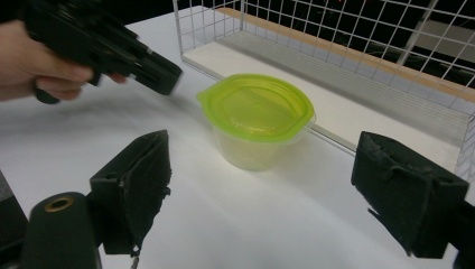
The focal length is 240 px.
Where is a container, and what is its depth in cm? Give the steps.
Pixel: (258, 110)
Edges: (216, 138), (303, 95)
Size in pixels = sqrt((303 - 216)^2 + (138 - 95)^2) = 97 px
Real size ≈ 9.9 cm
Distance = focal length * real size / size in pixels = 240 * 9.9 / 97 = 24.5 cm
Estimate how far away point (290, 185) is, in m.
0.243
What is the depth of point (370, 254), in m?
0.197
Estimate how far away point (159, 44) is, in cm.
46.1
